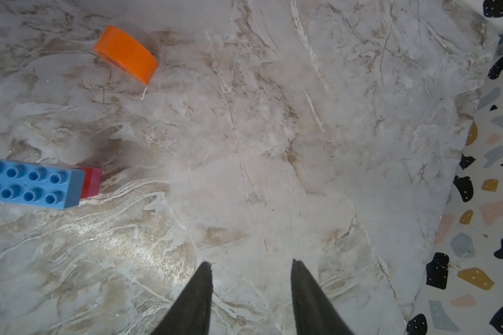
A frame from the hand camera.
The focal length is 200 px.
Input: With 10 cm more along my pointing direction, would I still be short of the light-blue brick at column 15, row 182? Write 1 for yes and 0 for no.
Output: 0
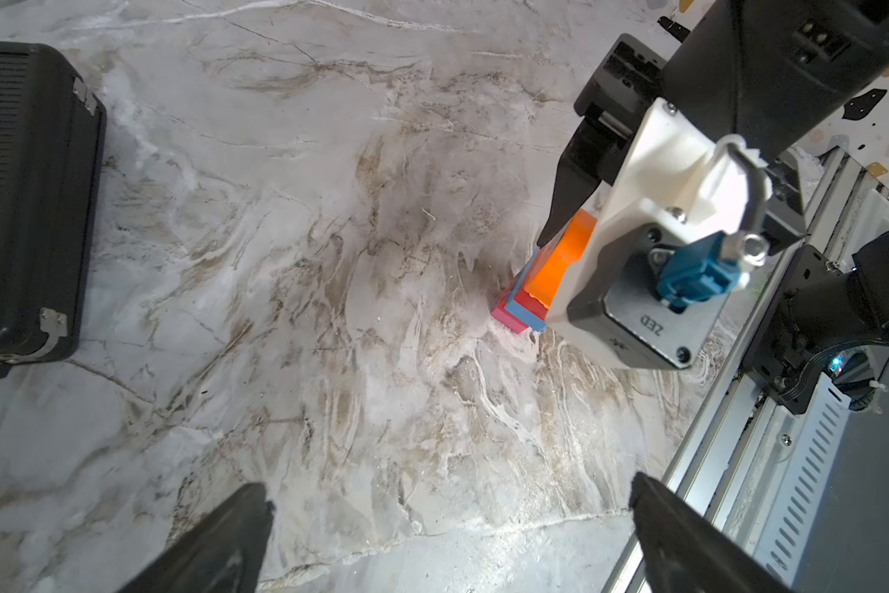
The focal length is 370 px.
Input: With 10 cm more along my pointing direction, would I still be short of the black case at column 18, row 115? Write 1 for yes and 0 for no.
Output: 1
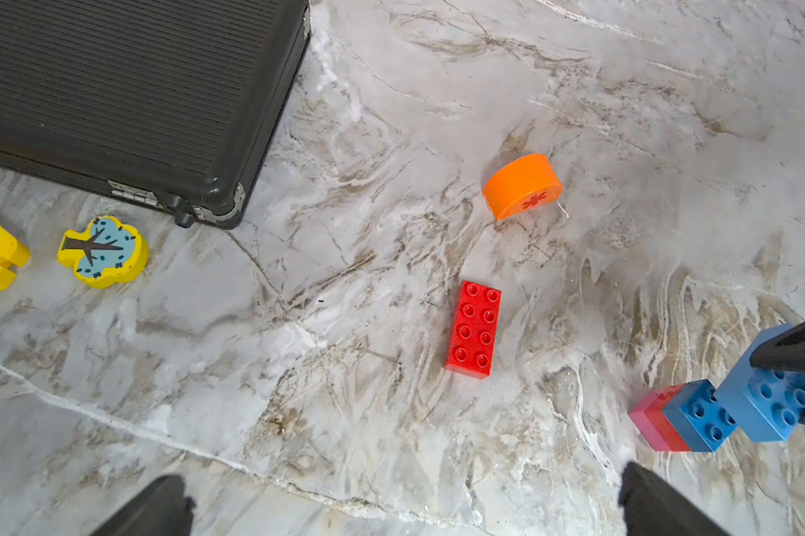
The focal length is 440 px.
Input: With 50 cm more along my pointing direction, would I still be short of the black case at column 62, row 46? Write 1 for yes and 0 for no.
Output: 0
